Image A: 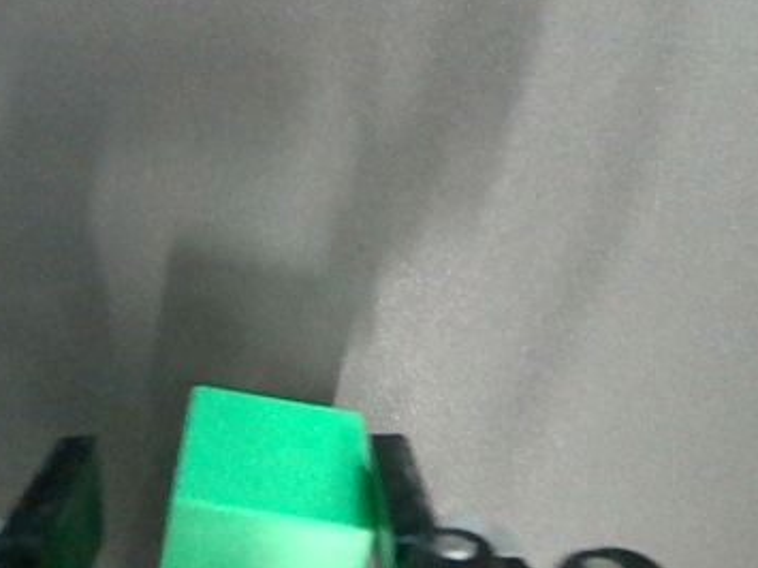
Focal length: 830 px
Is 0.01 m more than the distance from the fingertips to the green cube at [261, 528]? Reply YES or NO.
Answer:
NO
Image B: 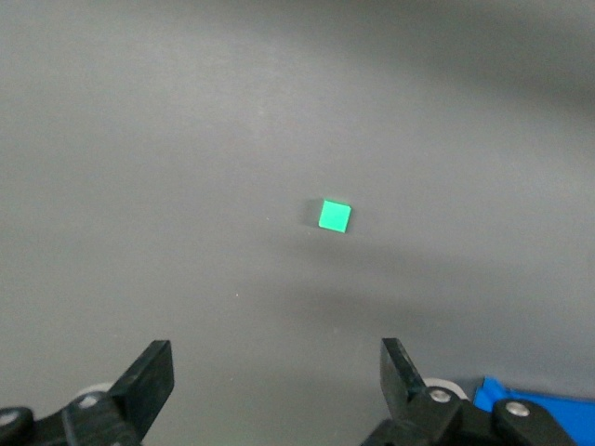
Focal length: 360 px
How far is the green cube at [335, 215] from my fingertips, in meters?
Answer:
0.348
